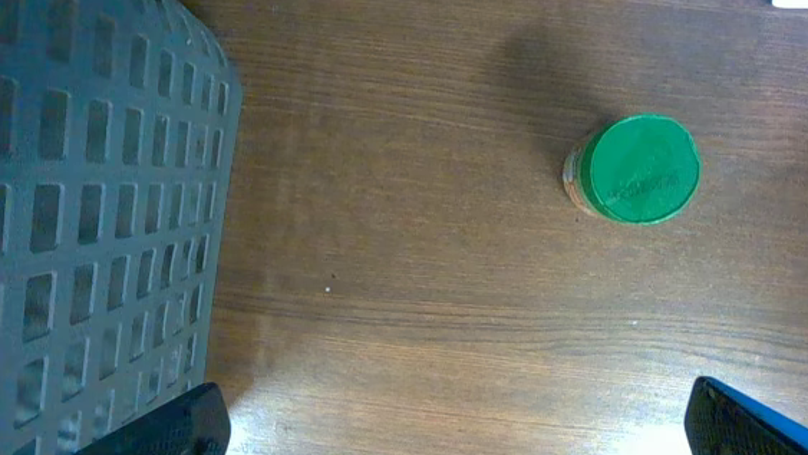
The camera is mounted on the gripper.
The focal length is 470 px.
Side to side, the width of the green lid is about seven centimetres.
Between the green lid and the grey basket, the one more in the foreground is the grey basket.
